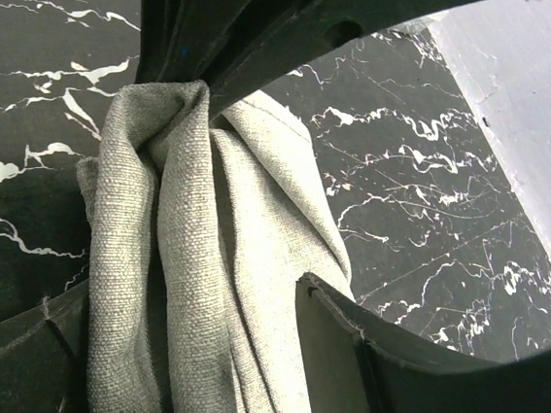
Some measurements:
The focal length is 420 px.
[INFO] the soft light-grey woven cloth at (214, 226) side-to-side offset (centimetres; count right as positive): 0.5
